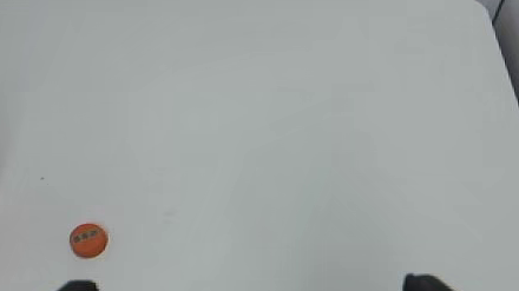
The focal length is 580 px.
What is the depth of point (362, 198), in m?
0.523
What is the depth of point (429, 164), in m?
0.545
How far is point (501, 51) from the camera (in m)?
0.699
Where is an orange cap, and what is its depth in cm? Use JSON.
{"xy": [89, 240], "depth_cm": 48.4}
